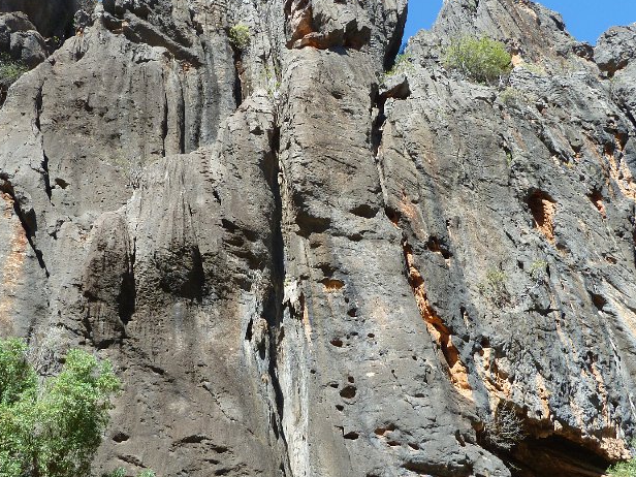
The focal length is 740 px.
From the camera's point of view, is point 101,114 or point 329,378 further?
point 101,114

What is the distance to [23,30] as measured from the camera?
1047 inches

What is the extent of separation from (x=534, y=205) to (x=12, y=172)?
13840 mm

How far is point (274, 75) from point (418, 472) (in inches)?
550

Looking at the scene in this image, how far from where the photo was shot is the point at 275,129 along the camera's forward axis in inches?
726

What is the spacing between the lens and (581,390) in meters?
17.0

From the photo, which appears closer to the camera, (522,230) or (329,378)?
(329,378)

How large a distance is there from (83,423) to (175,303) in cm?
396

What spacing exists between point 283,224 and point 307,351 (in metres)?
3.29

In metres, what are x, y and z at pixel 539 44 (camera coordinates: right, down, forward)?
(10.49, -9.17, 34.79)

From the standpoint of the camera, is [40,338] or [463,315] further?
[463,315]

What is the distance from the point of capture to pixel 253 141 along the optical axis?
16898 millimetres

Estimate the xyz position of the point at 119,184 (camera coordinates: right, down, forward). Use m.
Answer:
(-4.95, -1.35, 18.35)

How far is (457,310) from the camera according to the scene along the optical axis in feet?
55.6

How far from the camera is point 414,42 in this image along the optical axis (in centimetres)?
3423

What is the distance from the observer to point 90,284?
13714 millimetres

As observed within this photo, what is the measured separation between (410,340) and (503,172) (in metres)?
7.44

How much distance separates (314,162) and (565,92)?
13274 millimetres

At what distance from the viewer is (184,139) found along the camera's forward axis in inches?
806

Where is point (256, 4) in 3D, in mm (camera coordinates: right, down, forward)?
(-2206, -8400, 26286)

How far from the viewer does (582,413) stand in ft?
55.1
